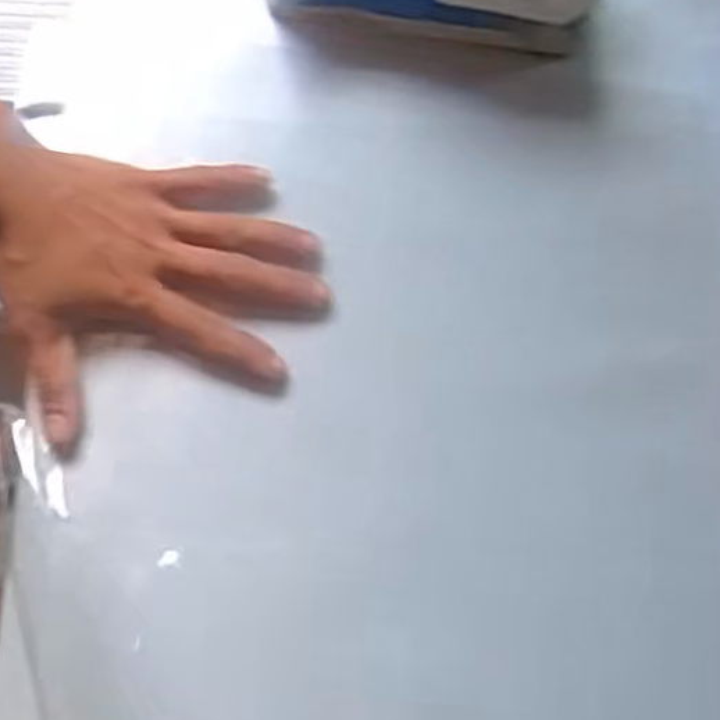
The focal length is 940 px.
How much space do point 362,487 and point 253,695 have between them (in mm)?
100

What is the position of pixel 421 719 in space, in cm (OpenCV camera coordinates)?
(2.3, 15.2, 43.8)

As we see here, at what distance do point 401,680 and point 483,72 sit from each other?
298 mm

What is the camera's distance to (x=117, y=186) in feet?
1.365

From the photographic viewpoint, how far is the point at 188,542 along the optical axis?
0.424 metres

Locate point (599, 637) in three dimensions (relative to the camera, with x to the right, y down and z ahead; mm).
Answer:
(101, 118, 451)

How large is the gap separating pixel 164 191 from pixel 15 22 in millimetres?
536

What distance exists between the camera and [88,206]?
1.305 ft

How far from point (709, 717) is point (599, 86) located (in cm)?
29.3

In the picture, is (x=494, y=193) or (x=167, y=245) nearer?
(x=167, y=245)

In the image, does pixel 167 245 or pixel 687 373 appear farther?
pixel 687 373

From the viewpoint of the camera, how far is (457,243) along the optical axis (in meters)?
0.465

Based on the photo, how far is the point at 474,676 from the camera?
17.49 inches

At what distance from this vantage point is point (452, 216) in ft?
1.527

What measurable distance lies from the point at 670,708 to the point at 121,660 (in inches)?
9.30

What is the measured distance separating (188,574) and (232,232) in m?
0.154

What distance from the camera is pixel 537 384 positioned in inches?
18.31

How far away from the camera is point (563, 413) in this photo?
1.525ft

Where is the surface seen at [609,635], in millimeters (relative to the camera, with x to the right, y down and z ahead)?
(105, 117, 452)

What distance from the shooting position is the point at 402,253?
0.461 m

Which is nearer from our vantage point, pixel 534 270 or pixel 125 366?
pixel 125 366
